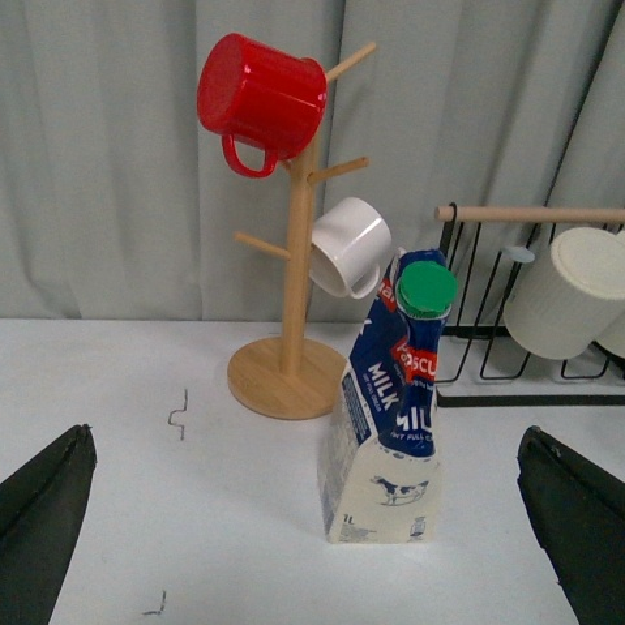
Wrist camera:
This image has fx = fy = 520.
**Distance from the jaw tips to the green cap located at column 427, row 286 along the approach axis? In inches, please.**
7.0 in

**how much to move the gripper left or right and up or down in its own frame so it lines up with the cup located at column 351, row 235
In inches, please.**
3.3 in to the right, then 3.9 in down

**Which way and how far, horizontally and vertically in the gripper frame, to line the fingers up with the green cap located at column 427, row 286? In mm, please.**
89 mm to the right, then 56 mm down

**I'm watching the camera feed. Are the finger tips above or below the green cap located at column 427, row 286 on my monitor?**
below

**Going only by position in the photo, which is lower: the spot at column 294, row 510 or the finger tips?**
the spot at column 294, row 510

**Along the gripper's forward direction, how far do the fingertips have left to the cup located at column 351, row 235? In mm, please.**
368 mm

